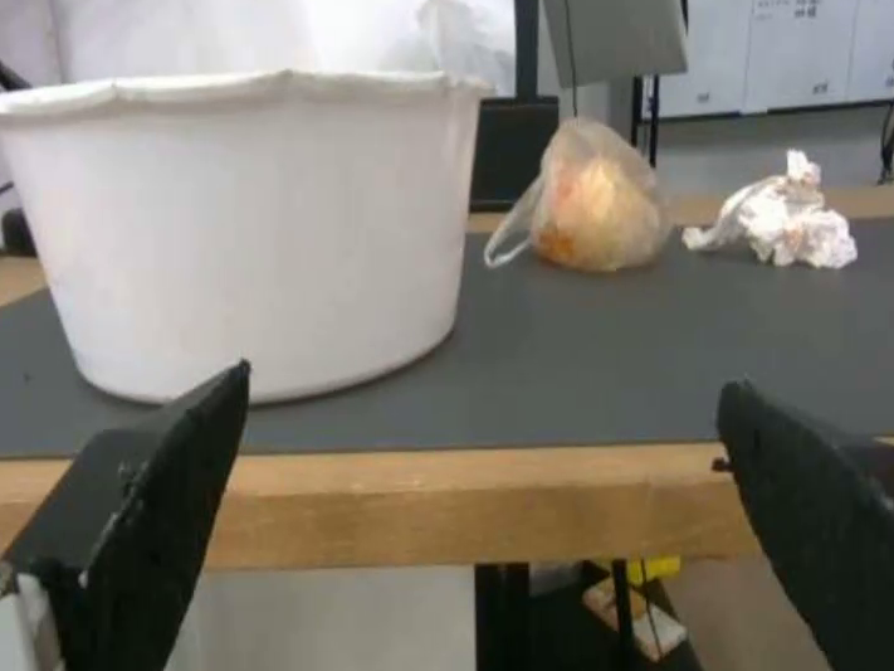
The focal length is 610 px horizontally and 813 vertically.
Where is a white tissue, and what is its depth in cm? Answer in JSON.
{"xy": [465, 23], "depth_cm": 69.2}
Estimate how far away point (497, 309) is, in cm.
34.5
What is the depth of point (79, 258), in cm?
22.6
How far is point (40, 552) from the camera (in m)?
0.080
